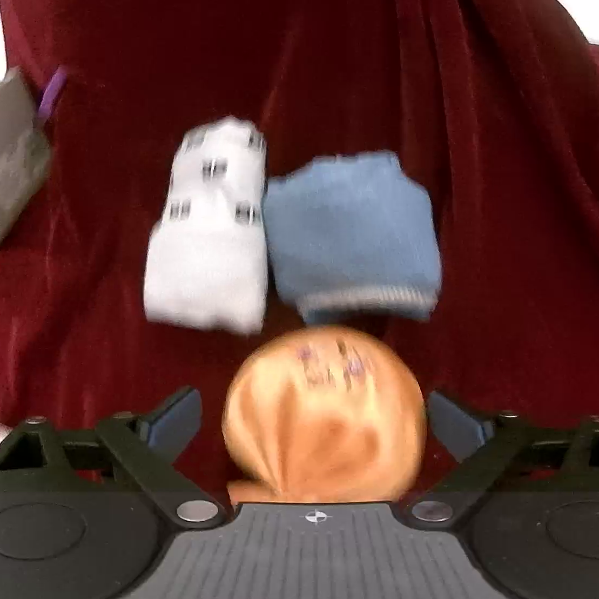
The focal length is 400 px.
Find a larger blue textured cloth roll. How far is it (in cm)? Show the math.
Location: (349, 230)
Edge pixels: (268, 250), (434, 231)
Size in pixels = √((434 − 268)² + (250 − 231)²) = 167 px
Real size ≈ 7.4 cm
Depth = focal length × real size ÷ size in pixels = 400 × 7.4 ÷ 167 = 17.7 cm
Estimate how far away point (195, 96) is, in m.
0.20
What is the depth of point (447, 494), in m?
0.06
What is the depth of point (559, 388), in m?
0.16
